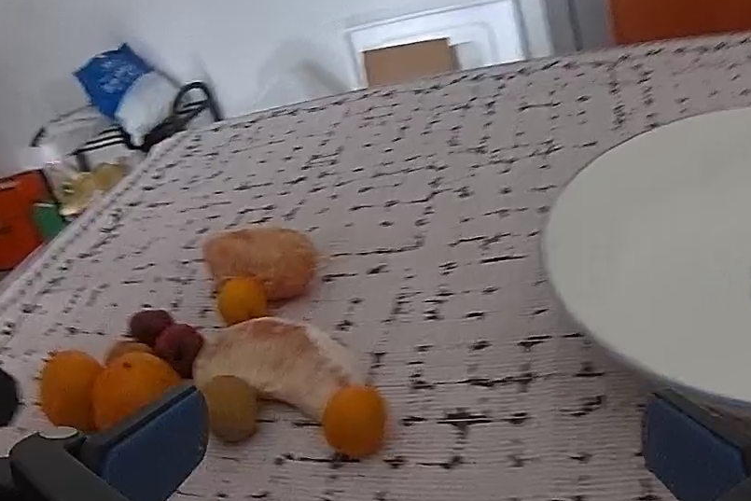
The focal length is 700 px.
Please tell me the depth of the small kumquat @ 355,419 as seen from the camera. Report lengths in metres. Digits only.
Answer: 0.24
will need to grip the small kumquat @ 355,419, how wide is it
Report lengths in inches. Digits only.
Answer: 1
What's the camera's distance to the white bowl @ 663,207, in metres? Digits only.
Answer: 0.30
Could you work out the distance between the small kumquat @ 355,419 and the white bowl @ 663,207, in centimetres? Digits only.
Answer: 16
